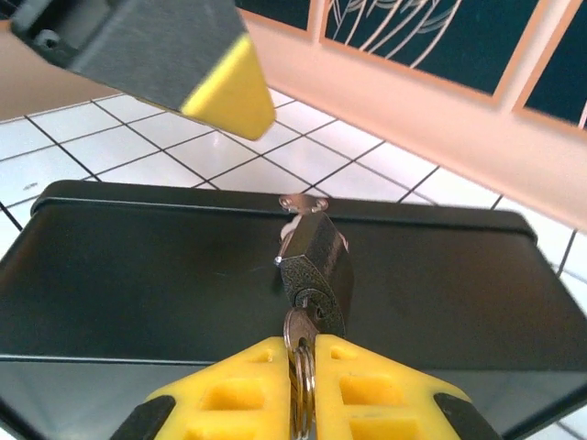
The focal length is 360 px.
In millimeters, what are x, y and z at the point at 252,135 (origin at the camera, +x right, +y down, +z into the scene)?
(-16, -36, 147)

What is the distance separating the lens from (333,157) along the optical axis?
55.6 cm

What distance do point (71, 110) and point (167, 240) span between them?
561 millimetres

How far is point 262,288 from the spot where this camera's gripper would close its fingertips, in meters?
0.04

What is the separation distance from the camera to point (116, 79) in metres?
0.12

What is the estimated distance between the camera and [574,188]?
19.51 inches

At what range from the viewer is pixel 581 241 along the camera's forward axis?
1.536ft

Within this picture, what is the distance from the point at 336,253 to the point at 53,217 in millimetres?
120

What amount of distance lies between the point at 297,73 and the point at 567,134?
0.47 metres

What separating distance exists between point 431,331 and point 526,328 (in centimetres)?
4.1

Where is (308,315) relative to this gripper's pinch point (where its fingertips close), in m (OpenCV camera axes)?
(0.002, -0.010, 0.002)

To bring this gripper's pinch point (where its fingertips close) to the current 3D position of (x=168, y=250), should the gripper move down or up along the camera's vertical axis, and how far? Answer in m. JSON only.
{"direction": "up", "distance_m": 0.024}

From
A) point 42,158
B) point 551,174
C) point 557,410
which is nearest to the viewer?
point 557,410

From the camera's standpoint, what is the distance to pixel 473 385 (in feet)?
0.42

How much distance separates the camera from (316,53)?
673mm

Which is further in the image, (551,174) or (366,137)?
(366,137)

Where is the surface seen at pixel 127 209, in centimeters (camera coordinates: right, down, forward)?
(-7.2, -0.6, 15.7)

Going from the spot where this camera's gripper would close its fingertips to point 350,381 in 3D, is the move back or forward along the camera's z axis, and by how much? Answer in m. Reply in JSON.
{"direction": "back", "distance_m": 0.023}

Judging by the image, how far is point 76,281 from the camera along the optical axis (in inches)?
5.11

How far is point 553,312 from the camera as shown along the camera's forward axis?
14.5 centimetres

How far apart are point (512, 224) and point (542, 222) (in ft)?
1.27

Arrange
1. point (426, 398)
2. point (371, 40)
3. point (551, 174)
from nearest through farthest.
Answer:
point (426, 398), point (551, 174), point (371, 40)

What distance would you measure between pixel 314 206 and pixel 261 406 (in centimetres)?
11.0

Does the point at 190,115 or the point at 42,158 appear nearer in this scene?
the point at 190,115

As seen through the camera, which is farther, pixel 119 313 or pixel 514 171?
pixel 514 171

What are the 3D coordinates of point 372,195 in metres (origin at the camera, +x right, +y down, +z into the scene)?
(0.108, -0.038, 0.492)

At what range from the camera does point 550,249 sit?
448 millimetres
